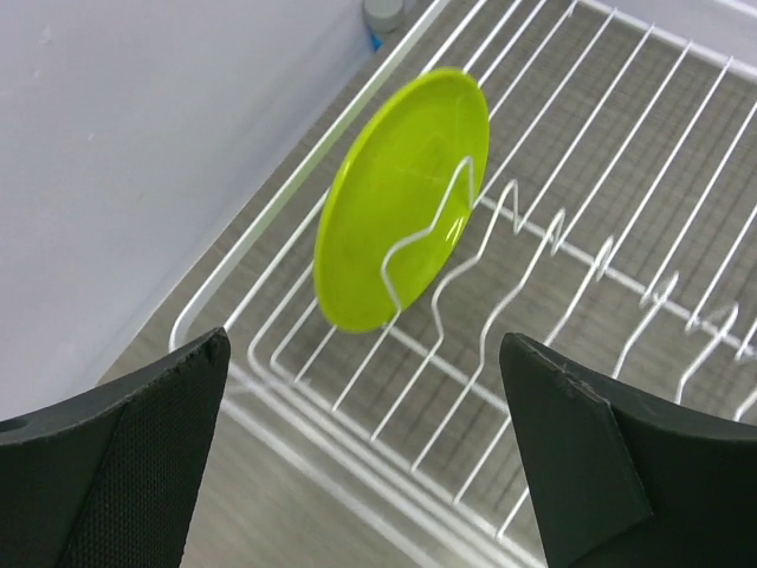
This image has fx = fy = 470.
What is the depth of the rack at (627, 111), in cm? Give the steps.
Physical span ~ 39.5 cm
Edges: (377, 493), (701, 47)
Apparent span = sqrt((701 - 377)**2 + (493 - 47)**2) = 551 px
Depth = focal length * physical span / apparent span = 470 * 39.5 / 551 = 33.7 cm
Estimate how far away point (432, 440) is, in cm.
29.2
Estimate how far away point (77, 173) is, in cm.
25.2
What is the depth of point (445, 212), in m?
0.28
